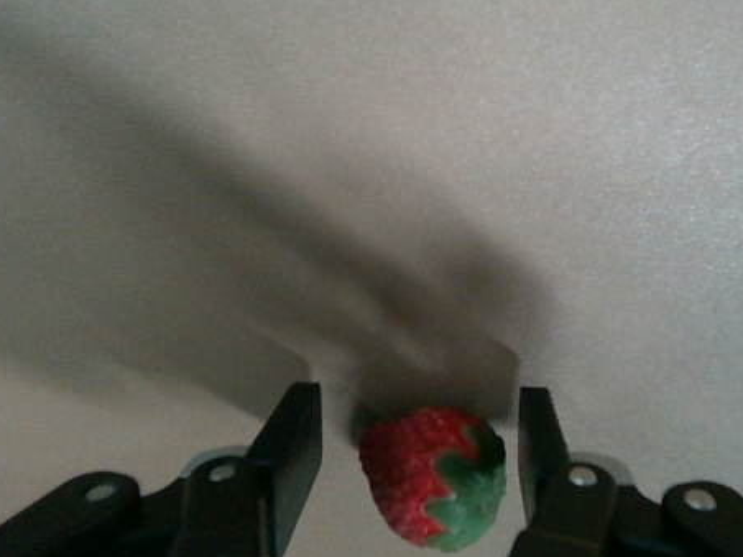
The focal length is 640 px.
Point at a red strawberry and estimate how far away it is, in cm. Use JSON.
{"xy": [429, 475], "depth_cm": 13.5}
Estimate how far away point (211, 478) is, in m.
0.11
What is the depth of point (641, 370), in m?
0.16
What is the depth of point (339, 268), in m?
0.15
